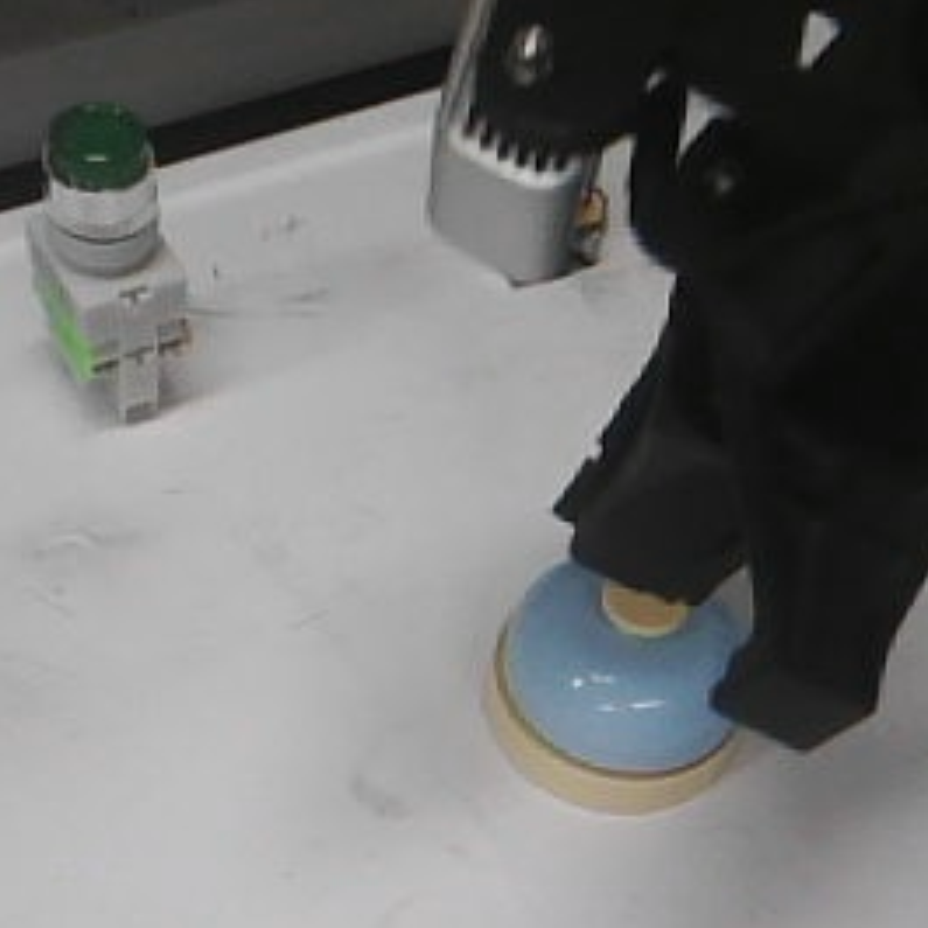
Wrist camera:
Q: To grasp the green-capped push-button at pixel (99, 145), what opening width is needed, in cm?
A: Close to 2.3 cm.
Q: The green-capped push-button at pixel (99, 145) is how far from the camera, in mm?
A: 400 mm.
